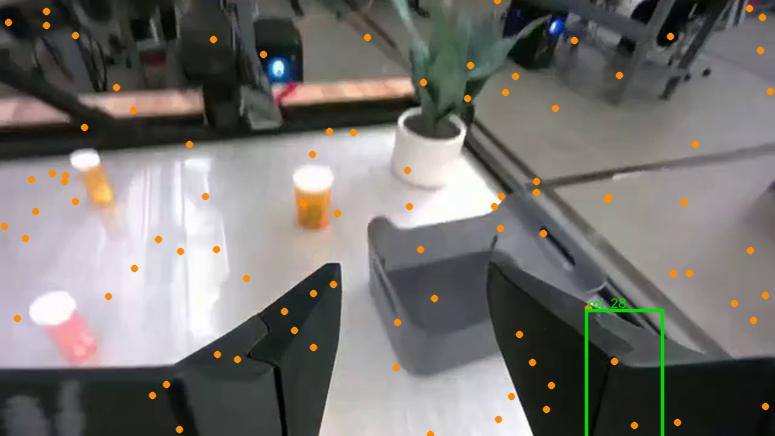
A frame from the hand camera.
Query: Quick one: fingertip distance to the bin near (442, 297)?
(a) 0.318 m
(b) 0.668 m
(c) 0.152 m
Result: (a)
